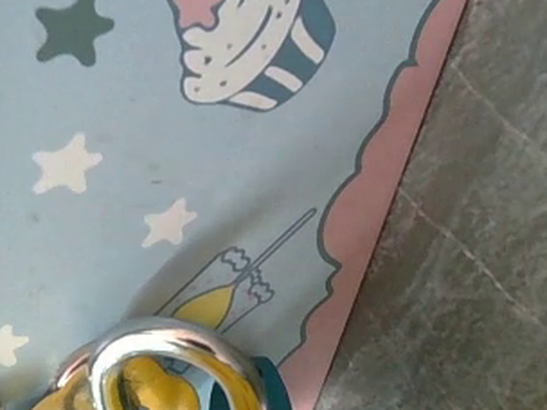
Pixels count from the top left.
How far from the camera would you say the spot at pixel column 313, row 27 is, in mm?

It's roughly 75 mm from the lens.

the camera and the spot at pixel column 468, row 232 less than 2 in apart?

no

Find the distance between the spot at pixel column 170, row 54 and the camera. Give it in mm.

Close to 69 mm.

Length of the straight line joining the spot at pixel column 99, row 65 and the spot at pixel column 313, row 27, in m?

Close to 0.023 m.

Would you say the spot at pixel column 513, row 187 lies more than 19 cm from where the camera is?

no

